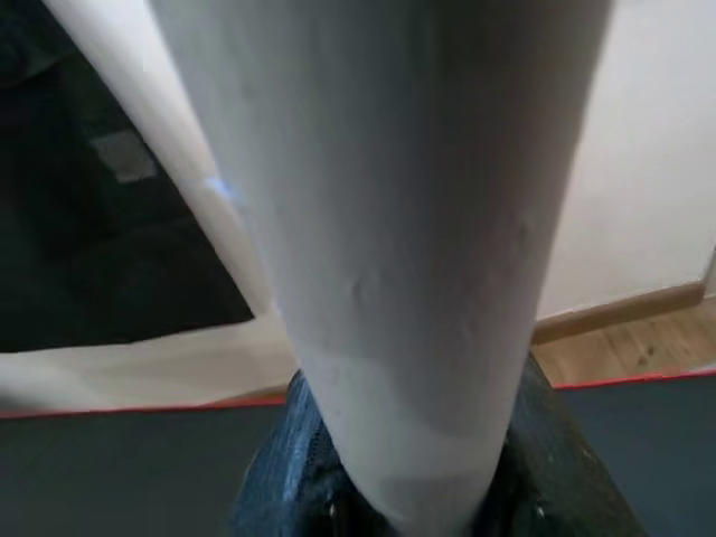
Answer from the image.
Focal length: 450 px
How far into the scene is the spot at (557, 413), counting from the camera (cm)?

6.6 cm

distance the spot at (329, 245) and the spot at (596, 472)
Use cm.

4.9 cm

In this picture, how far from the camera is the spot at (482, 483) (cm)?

6.4 cm

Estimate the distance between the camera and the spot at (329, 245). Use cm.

4.5 cm

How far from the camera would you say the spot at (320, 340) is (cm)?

5.4 cm

